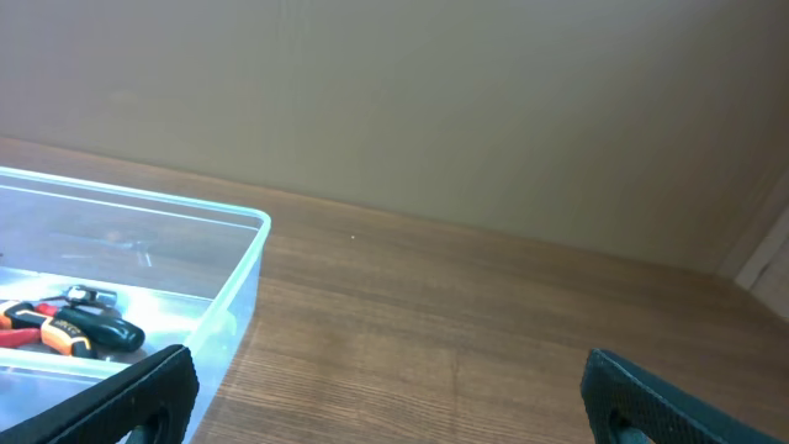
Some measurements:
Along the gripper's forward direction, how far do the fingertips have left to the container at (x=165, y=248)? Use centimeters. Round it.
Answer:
23 cm
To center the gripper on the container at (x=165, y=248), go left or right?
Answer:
Left
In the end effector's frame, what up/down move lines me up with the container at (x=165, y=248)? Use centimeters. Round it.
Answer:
9 cm down
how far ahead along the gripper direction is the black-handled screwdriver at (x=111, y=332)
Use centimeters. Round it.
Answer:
16 cm
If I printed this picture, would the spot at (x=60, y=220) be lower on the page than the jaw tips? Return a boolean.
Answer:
False
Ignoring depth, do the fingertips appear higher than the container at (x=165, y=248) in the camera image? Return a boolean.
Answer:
False
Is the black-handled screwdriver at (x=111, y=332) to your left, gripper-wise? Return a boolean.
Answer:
True
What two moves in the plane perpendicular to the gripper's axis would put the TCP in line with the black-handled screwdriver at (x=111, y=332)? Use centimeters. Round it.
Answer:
21 cm left, then 12 cm down
